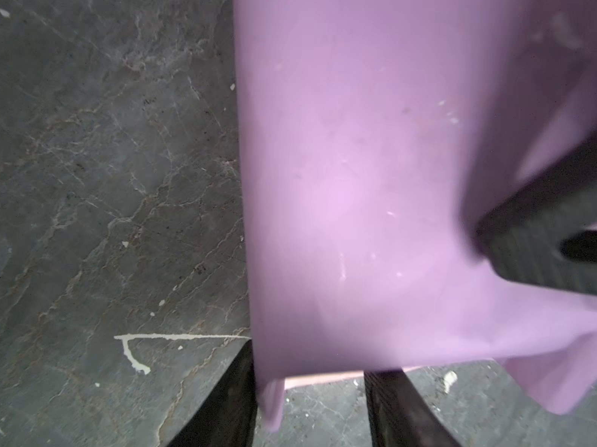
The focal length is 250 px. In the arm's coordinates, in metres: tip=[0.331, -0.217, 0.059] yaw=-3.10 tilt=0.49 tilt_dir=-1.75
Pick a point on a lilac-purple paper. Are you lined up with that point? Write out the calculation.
Lilac-purple paper: pixel (408, 104)
Spot straight below the gripper: (300, 308)
Offset right in the picture ~ 0.021 m
Offset up in the picture ~ 0.075 m
Picture right, in the arm's axes = (cos(yaw), sin(yaw)) = (cos(-3.10), sin(-3.10)) = (-0.999, -0.042)
Picture up, in the arm's axes = (-sin(yaw), cos(yaw)) = (0.042, -0.999)
Move = offset right * picture right + offset up * picture up = 0.021 * (-0.999, -0.042) + 0.075 * (0.042, -0.999) = (-0.018, -0.076) m
Target = tip + move = (0.331, -0.217) + (-0.018, -0.076) = (0.313, -0.293) m
Length of the move = sqrt((-0.018)**2 + (-0.076)**2) = 0.078 m
Lined up (within 0.02 m)? 0.078 >= 0.02, so no
